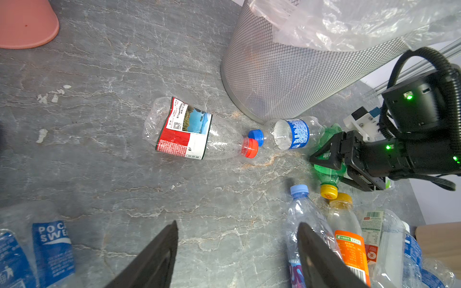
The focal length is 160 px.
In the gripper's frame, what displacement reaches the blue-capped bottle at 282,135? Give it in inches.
3.8 in right / 1.6 in down / 8.6 in forward
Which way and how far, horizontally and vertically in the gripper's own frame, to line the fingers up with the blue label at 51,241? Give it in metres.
0.157 m left / 0.048 m down
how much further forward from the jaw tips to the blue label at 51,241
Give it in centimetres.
approx. 3.0 cm
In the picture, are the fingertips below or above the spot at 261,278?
above
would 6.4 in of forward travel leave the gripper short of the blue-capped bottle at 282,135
yes
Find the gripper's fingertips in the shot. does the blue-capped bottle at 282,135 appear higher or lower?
higher
